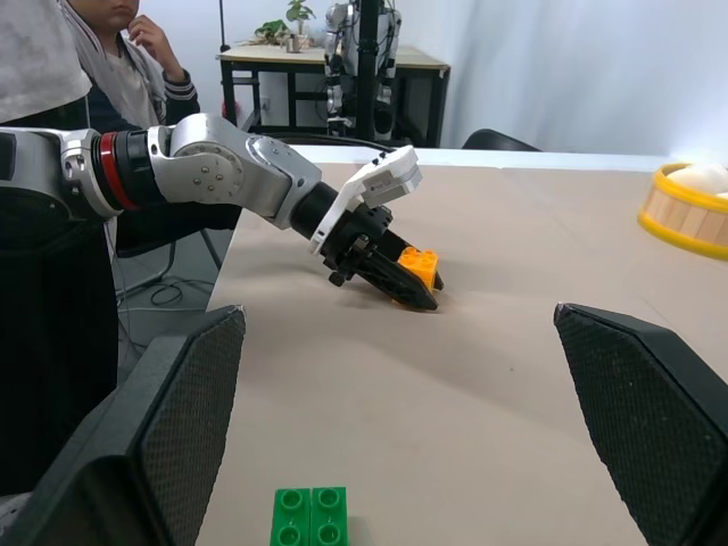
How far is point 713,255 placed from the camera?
0.489 meters

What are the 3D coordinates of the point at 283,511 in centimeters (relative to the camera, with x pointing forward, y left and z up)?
(18.3, 3.0, -9.8)

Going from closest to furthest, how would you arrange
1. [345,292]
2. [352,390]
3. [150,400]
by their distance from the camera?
[150,400] < [352,390] < [345,292]

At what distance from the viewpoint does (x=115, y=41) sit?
1.140 meters

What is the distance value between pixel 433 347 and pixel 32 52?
0.767 m

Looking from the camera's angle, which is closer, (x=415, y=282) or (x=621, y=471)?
(x=621, y=471)

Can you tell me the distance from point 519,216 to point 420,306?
26.1 centimetres

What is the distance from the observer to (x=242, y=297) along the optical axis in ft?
1.222

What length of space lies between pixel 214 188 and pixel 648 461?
332 mm

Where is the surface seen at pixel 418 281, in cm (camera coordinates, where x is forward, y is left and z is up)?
(36.4, -4.9, -0.8)

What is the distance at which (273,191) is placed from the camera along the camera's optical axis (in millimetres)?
364

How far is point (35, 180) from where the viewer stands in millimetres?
307

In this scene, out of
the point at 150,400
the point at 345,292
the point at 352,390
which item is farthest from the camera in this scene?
the point at 345,292

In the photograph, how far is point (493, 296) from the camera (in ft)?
1.290

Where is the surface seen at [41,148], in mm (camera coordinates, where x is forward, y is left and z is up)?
(312, 221, 87)

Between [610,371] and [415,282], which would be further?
[415,282]

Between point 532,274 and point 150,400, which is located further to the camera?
point 532,274

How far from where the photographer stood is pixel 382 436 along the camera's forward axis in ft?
0.862

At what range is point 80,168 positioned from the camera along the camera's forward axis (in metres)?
0.319

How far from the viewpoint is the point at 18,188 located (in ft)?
0.983

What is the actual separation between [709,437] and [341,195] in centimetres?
30.8

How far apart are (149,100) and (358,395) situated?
4.076 ft
